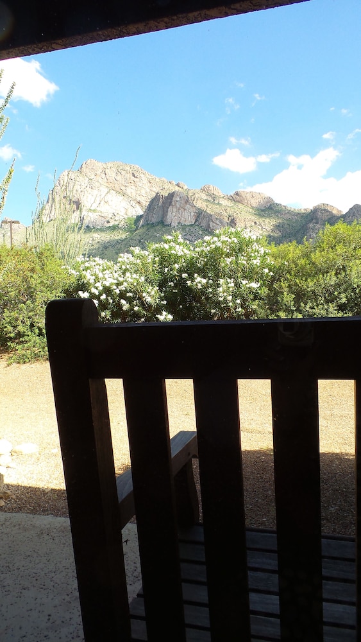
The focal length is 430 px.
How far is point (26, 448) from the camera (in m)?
3.966
